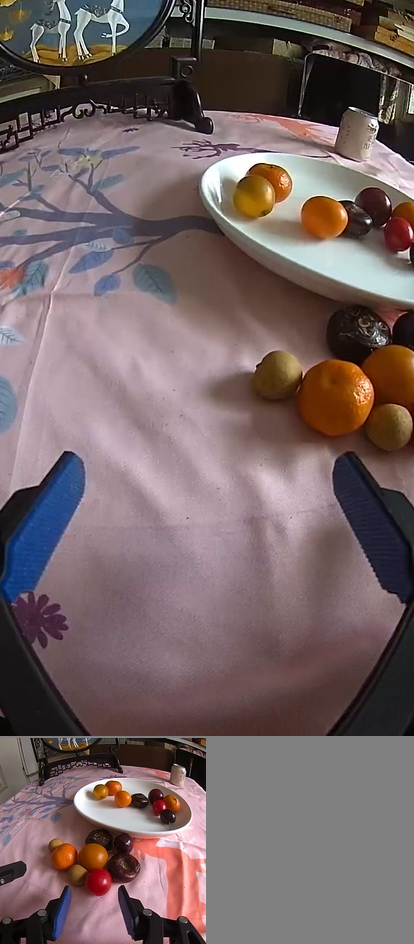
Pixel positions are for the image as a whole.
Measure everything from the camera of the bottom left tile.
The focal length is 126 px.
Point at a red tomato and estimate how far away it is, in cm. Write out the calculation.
Position in the image: (98, 882)
Endpoints: (91, 893), (106, 869)
Size in pixels = √((106 − 91)² + (893 − 869)²) = 28 px
Actual size ≈ 3.1 cm
Depth = focal length × actual size ÷ size in pixels = 126 × 3.1 ÷ 28 = 14.0 cm
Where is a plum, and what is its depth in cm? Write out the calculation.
Position in the image: (123, 843)
Endpoints: (113, 843), (133, 843)
Size in pixels = 133 − 113 = 20 px
Actual size ≈ 2.7 cm
Depth = focal length × actual size ÷ size in pixels = 126 × 2.7 ÷ 20 = 17.0 cm
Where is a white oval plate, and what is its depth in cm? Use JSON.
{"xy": [109, 819], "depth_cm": 22.6}
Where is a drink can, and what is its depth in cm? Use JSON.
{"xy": [178, 774], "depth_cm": 32.6}
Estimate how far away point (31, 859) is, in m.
0.19
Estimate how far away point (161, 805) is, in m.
0.21
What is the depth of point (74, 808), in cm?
27.7
